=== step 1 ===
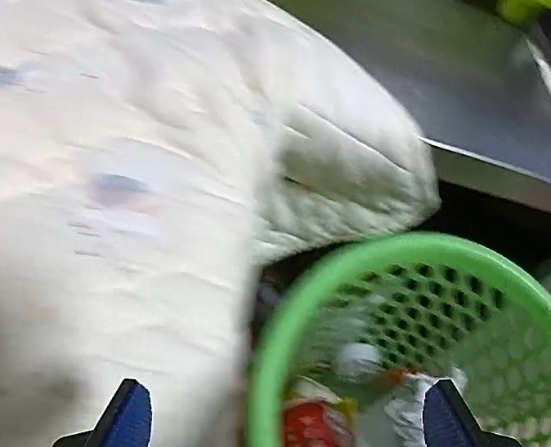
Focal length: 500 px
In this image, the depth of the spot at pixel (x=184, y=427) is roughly 172 mm.
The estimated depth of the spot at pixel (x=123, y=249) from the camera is 201 mm.
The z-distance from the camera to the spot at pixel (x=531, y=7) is 439 mm.
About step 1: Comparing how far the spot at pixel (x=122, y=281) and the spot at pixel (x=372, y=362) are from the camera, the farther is the spot at pixel (x=372, y=362).
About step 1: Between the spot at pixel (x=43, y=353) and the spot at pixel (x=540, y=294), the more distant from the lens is the spot at pixel (x=540, y=294).
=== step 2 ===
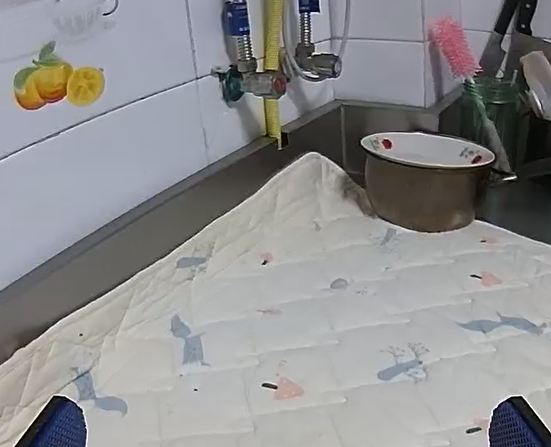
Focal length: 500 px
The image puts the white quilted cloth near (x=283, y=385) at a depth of 429 mm.
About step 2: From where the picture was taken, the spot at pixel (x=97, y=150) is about 474 mm away.
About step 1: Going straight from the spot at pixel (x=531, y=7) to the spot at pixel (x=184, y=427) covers 500 mm.
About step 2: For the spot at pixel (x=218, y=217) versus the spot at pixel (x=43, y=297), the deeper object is the spot at pixel (x=218, y=217).
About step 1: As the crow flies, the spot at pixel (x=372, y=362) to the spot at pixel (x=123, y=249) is 303 mm.
